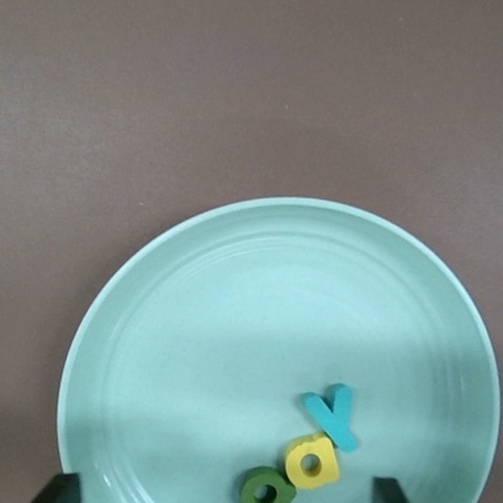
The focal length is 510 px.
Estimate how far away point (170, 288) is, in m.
0.230
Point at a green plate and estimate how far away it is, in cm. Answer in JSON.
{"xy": [237, 318], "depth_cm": 24.0}
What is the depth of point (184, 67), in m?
0.233
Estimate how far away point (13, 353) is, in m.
0.239
